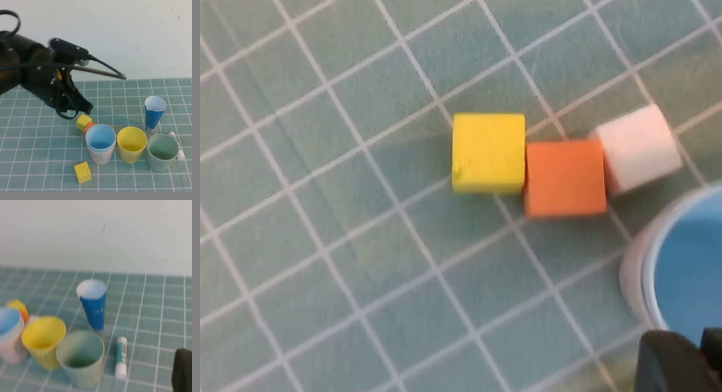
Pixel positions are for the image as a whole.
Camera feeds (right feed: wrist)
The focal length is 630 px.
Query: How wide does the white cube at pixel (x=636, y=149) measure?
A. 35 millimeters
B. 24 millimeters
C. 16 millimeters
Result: A
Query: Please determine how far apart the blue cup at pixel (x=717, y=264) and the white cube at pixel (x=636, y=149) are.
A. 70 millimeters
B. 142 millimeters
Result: A
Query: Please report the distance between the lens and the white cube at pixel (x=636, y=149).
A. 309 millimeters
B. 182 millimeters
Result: A
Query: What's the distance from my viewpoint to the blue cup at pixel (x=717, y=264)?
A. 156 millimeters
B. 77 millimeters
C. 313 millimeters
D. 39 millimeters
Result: C
